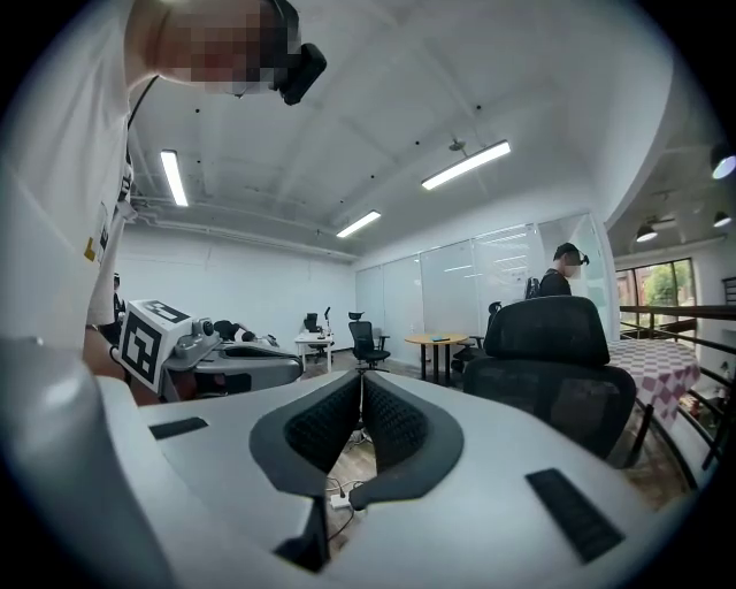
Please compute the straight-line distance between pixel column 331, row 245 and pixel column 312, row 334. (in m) 2.761 m
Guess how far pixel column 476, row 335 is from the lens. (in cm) 265.5 cm
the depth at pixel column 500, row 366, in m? 0.447 m
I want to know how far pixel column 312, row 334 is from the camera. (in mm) 3215 mm
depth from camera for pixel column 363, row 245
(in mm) 5210 mm
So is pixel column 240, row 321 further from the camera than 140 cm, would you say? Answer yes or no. yes
